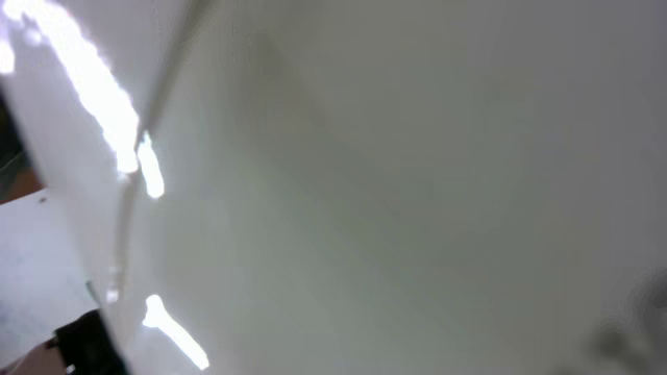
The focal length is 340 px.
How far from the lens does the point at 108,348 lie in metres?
0.358

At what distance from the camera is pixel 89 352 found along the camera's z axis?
35.0cm
